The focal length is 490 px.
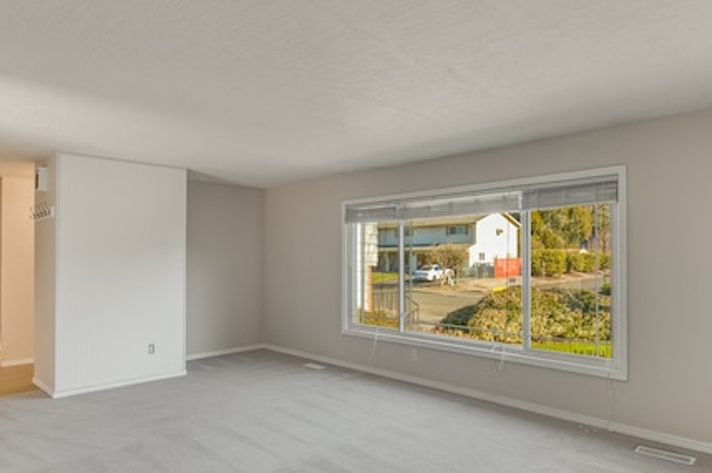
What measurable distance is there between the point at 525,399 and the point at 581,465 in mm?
1199

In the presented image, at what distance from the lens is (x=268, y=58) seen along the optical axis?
2.63 m

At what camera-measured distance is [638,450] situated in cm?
329

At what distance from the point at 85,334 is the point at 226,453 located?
2.50 m

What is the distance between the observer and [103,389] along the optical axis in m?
4.99

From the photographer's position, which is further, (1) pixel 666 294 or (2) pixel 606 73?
(1) pixel 666 294

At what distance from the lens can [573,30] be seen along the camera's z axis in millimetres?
2291

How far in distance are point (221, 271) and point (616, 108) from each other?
522cm

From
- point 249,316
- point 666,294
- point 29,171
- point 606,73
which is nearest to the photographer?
point 606,73

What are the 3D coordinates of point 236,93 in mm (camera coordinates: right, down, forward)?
(-756, -901, 3180)

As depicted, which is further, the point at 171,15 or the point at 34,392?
the point at 34,392

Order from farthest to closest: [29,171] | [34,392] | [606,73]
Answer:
[29,171] → [34,392] → [606,73]

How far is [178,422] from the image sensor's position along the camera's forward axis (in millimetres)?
3954

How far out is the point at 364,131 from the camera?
4099mm

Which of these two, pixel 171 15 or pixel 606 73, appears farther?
pixel 606 73

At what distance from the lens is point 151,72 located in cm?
283

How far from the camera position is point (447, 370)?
4.92 m

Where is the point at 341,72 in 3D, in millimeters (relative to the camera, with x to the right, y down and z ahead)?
(-81, -917, 2801)

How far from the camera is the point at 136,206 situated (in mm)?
5359

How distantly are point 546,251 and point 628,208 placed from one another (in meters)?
0.79

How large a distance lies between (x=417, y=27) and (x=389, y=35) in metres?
0.15

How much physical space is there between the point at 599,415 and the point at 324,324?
345 centimetres

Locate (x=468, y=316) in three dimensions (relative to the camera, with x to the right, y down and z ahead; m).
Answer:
(1.17, 0.83, 4.98)
